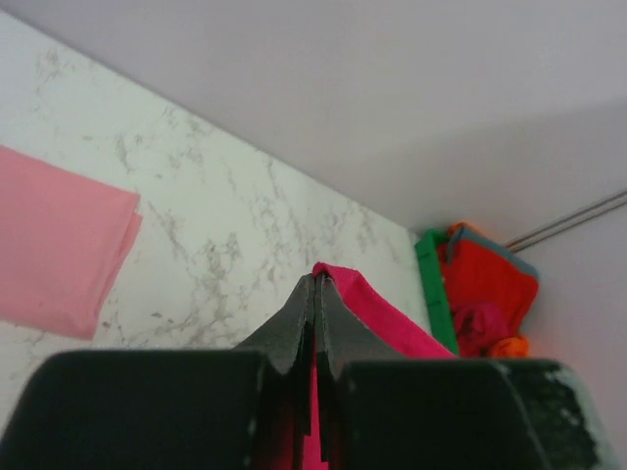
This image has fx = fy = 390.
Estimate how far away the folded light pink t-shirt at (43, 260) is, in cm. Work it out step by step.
Real size ≈ 20.2 cm
Endpoints: (21, 325), (74, 174)
Apparent size = √((74 − 21)² + (325 − 174)²) = 160 px
Distance from the camera = focal length × real size / apparent size = 390 × 20.2 / 160 = 49.2 cm
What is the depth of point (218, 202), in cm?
66.2
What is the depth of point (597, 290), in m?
0.844
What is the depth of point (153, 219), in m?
0.572
